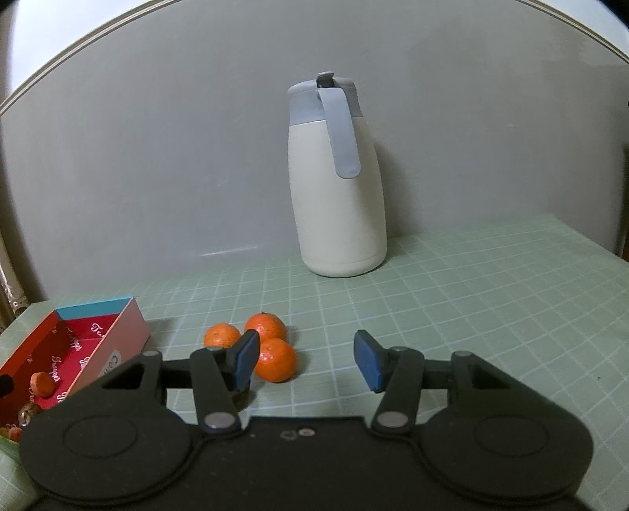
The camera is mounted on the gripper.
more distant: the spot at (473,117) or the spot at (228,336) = the spot at (473,117)
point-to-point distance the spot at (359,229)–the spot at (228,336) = 20.8 centimetres
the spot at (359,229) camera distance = 36.9 centimetres
